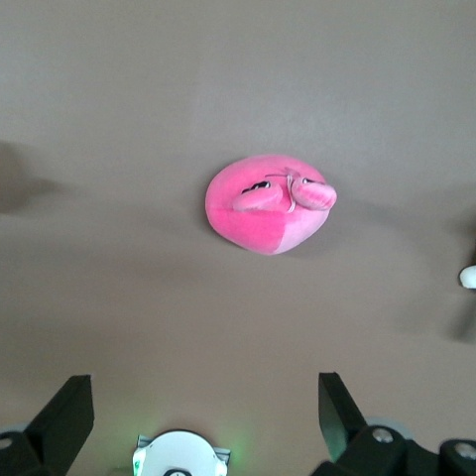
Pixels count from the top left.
The distance separating the pink toy at <269, 204> from the fingertips is 36.3 centimeters.
